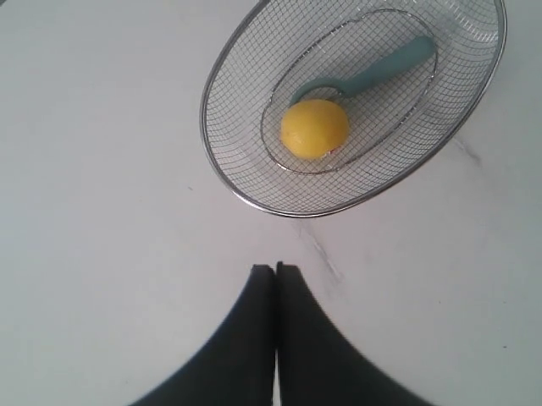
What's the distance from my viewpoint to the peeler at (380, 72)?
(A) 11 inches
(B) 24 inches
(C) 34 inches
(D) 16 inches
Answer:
(D) 16 inches
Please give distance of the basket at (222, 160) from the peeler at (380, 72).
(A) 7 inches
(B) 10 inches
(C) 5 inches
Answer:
(A) 7 inches
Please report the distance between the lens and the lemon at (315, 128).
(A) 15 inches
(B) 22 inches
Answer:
(A) 15 inches
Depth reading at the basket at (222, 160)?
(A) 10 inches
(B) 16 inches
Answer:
(B) 16 inches
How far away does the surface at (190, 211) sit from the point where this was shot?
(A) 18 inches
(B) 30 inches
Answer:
(A) 18 inches
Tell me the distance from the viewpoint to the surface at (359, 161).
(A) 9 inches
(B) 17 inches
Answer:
(B) 17 inches
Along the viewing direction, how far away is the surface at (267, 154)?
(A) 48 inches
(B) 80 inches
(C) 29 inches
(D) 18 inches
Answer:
(D) 18 inches
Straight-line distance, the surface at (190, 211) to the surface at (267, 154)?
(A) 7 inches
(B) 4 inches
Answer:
(B) 4 inches
